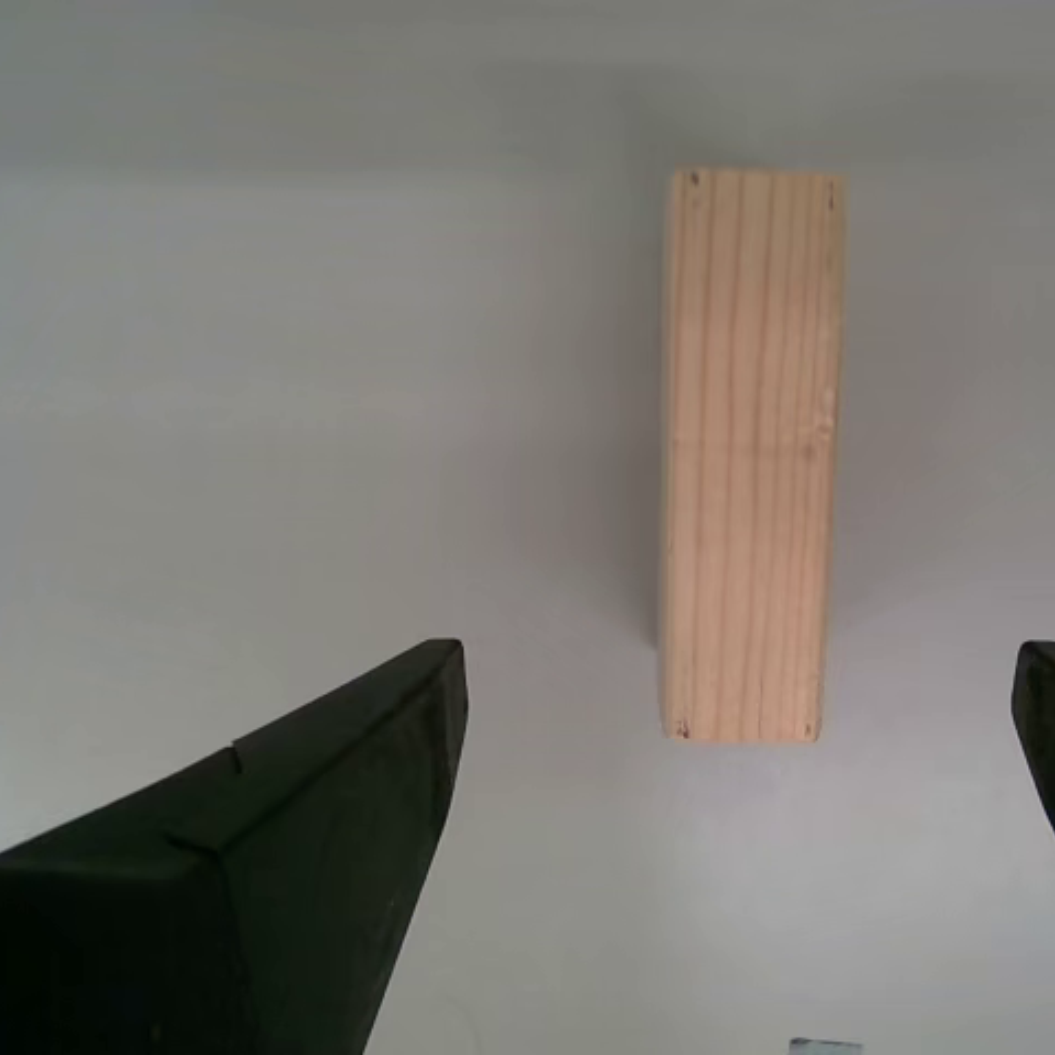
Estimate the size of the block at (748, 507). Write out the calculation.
Real size ≈ 12.3 cm
Endpoints: (741, 742), (758, 173)
Size in pixels = √((758 − 741)² + (742 − 173)²) = 569 px
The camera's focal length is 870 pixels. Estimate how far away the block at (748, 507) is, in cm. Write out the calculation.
Depth = focal length × real size / size in pixels = 870 × 12.3 / 569 = 18.8 cm
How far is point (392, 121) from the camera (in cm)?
23.0
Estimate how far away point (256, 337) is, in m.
0.24
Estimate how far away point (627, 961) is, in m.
0.28
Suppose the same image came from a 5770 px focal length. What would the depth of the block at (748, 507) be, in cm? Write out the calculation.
Depth = focal length × real size / size in pixels = 5770 × 12.3 / 569 = 124.7 cm
